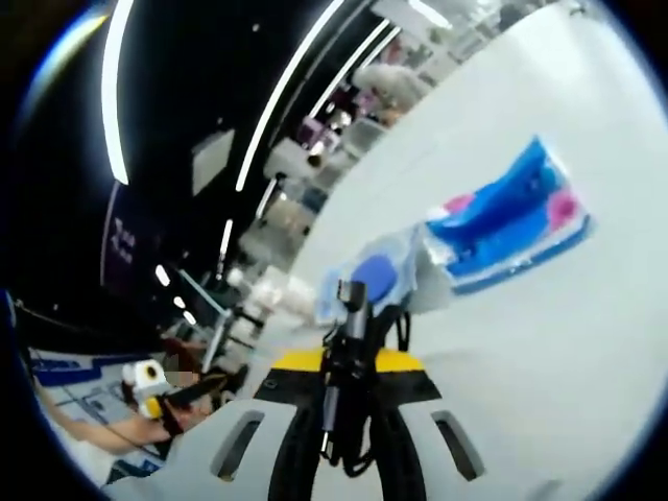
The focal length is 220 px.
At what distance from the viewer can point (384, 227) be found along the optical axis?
1.213 feet

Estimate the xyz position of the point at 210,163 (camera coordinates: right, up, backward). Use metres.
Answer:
(-2.121, 1.373, -2.818)

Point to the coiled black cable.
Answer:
(349,416)

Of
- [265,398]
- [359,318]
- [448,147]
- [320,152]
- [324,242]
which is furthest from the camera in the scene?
[320,152]

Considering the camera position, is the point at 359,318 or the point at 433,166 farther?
the point at 433,166

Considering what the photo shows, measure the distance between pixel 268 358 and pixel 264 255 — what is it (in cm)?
510.0

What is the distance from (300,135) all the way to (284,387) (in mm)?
3894

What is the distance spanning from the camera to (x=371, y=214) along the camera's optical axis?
0.46 m

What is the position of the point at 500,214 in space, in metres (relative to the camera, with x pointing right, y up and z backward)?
(0.120, 0.028, -0.140)

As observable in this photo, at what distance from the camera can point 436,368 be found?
0.448 feet

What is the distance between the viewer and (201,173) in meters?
2.78

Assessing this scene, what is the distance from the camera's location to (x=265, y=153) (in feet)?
15.70

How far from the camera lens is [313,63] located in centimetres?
351.0

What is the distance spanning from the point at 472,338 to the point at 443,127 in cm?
43.1

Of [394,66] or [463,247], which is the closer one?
[463,247]

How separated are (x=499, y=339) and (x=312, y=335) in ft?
1.00

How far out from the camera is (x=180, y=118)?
69.66 inches

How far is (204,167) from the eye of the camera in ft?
8.91
